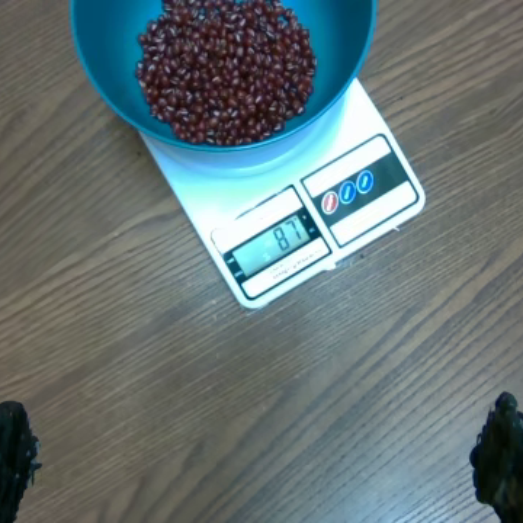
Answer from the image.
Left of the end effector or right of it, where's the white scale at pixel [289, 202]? right
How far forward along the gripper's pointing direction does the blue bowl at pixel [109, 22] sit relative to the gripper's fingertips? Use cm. 25.3
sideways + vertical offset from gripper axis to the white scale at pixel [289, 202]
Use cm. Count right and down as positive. [1.8, 3.6]
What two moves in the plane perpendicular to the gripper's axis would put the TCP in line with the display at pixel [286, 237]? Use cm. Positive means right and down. [1.6, 5.8]
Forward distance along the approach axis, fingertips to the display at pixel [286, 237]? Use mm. 235
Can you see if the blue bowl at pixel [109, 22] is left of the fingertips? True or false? true
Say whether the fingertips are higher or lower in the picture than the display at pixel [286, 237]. lower
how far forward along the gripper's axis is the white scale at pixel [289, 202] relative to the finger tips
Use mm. 245
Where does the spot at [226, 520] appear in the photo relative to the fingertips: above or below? below
